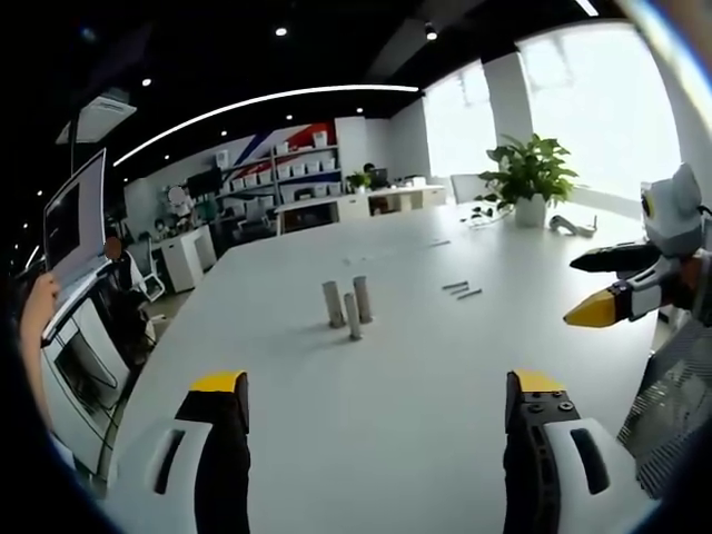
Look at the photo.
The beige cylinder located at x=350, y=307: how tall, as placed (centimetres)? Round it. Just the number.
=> 6
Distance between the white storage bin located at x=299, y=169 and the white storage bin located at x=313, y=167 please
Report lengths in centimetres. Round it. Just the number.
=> 31
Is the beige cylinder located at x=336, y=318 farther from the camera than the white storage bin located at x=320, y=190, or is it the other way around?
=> white storage bin
